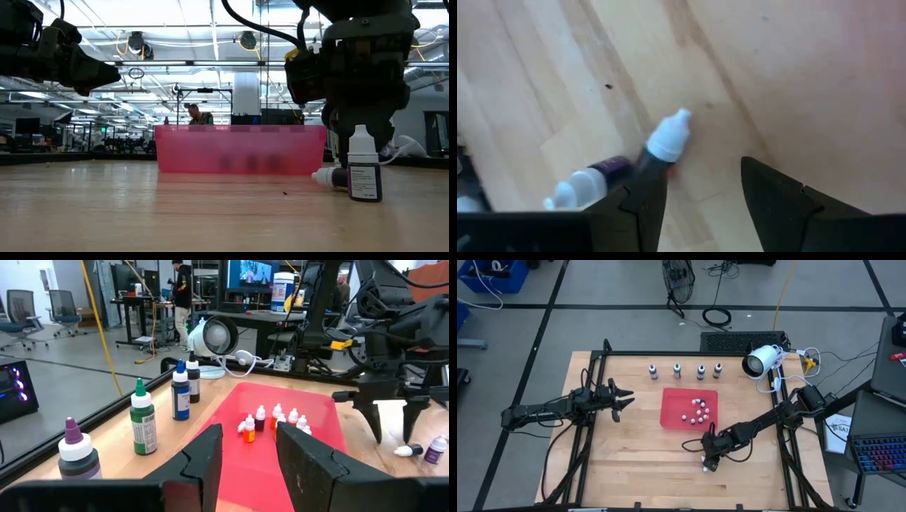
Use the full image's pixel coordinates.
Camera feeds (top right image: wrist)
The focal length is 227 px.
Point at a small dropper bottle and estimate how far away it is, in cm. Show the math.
Pixel: (660, 146)
Opposite edges: (651, 133), (683, 150)
Apparent size = √((683 - 651)² + (150 - 133)²) = 36 px
True size ≈ 1.7 cm
Distance from the camera = focal length × true size / apparent size = 227 × 1.7 / 36 = 10.7 cm
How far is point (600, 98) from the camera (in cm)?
13.7
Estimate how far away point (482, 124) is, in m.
0.195
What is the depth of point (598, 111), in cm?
13.9
